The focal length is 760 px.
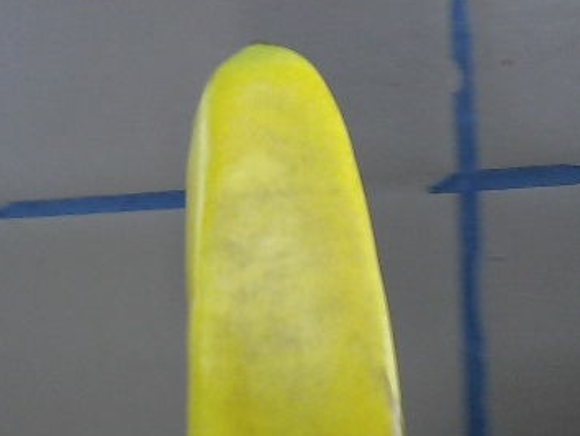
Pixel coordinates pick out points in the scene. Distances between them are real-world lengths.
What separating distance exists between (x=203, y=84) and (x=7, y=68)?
0.130 m

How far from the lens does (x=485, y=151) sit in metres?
0.373

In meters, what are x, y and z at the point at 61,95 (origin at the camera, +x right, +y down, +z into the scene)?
(-0.134, -0.071, 0.441)

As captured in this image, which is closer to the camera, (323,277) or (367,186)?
(323,277)

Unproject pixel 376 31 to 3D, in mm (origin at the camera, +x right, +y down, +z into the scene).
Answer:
(43, -95, 401)

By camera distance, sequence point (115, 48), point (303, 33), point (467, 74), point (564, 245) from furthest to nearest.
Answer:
point (115, 48) → point (303, 33) → point (467, 74) → point (564, 245)

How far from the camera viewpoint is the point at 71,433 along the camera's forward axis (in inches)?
15.56

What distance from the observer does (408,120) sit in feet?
1.267

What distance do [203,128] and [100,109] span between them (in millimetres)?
305

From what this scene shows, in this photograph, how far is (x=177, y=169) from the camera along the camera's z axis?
41.3 centimetres

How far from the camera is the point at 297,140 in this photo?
0.139 meters

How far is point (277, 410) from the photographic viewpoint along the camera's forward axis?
0.380ft

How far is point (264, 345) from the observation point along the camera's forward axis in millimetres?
120

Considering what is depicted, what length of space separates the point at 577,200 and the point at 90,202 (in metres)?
0.251

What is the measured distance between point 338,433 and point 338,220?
1.42 inches

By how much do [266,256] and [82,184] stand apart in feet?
1.056

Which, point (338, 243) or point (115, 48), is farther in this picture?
point (115, 48)

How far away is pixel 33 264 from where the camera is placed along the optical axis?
42.3 centimetres

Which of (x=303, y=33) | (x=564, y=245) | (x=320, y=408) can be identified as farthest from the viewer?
(x=303, y=33)

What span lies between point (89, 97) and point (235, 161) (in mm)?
324

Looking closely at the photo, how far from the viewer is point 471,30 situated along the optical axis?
1.274 ft

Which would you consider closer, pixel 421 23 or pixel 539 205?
pixel 539 205

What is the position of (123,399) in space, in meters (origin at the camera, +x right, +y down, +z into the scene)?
(-0.088, 0.096, 0.392)
